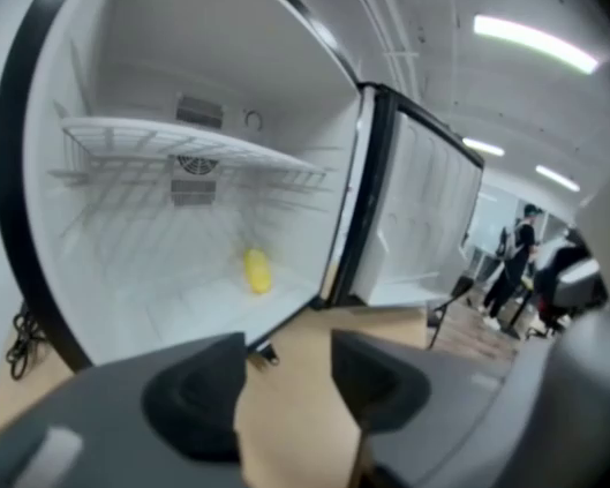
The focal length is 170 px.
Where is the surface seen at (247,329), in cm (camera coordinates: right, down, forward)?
(-8.7, 13.3, 24.3)

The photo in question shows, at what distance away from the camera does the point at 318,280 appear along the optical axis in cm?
38.0

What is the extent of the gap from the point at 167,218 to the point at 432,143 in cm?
54.4

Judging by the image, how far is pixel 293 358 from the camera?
269 mm

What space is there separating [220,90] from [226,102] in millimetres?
26

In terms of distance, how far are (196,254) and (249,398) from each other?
277mm

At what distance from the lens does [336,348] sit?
8.9 cm

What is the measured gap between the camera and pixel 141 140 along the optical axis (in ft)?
0.355

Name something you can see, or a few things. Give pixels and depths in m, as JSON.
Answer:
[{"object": "corn", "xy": [257, 272], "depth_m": 0.327}]

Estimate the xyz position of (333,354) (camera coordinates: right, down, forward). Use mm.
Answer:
(18, 64, 91)

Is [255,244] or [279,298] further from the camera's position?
[255,244]

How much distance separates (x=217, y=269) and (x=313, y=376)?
0.292 m

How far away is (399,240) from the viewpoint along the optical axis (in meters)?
0.371

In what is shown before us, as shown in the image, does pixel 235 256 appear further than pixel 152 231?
Yes

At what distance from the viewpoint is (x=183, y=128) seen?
0.105 metres

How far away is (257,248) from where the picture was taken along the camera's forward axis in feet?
1.484

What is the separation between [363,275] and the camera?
345 millimetres

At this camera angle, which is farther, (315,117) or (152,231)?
(315,117)
